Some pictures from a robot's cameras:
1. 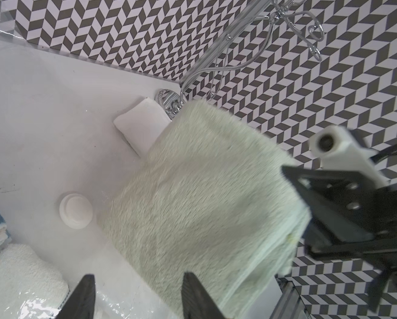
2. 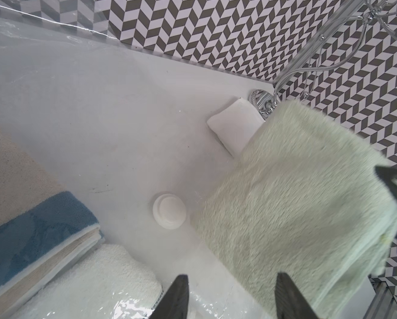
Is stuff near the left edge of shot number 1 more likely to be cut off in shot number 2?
no
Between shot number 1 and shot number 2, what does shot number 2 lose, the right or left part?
right
